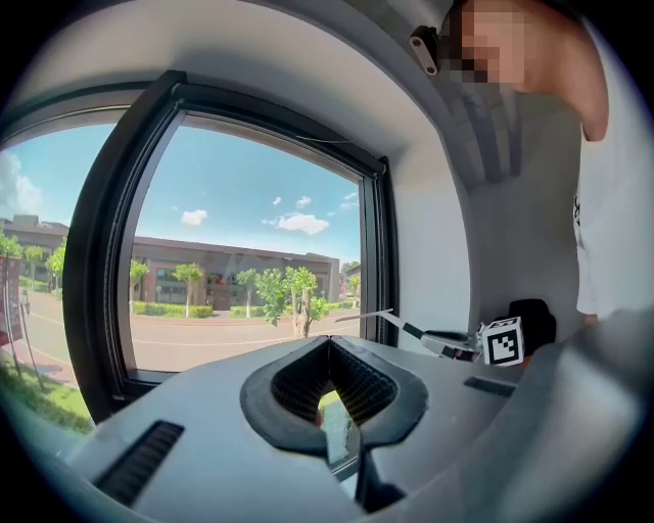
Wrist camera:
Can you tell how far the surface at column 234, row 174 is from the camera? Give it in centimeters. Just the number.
38.5

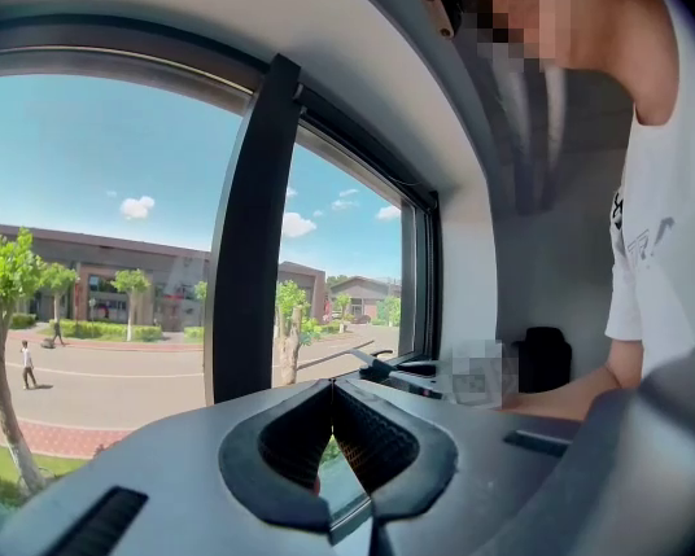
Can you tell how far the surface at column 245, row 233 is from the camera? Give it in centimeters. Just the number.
30.4

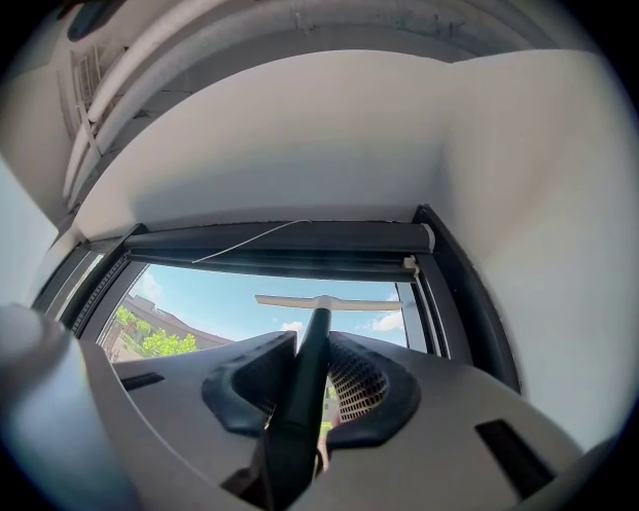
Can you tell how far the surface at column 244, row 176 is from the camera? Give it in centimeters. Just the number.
27.1

